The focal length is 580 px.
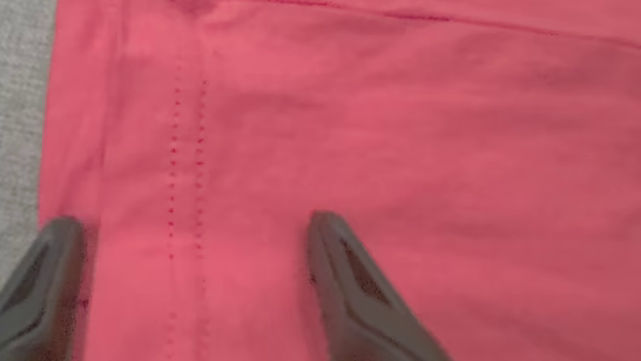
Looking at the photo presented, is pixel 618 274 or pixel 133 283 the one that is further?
pixel 618 274

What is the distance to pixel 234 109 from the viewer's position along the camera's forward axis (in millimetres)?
112

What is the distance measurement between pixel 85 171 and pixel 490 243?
0.248ft

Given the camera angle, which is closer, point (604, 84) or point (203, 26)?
point (203, 26)

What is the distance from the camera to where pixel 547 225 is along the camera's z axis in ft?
0.399

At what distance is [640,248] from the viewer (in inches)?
4.94

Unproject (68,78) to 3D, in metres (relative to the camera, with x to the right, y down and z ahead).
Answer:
(-0.049, -0.021, 0.107)

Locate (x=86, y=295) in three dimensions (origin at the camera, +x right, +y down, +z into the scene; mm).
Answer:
(-37, 19, 87)

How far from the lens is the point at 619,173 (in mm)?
135

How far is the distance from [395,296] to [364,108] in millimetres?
48

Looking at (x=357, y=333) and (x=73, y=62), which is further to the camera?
(x=73, y=62)

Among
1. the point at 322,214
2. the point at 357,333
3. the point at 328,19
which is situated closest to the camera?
the point at 357,333

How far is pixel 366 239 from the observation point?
10.8 cm

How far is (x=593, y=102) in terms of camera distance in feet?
0.467

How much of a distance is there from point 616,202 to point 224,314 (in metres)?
0.086

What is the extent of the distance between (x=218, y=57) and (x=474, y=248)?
62 mm

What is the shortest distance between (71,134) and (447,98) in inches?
3.15

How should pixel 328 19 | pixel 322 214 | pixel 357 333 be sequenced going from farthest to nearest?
pixel 328 19, pixel 322 214, pixel 357 333

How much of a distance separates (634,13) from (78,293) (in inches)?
6.15

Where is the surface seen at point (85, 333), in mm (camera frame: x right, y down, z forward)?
(-36, 24, 84)

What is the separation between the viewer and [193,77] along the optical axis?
0.366 feet

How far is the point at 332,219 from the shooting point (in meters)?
0.102

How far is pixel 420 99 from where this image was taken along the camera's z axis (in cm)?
13.0
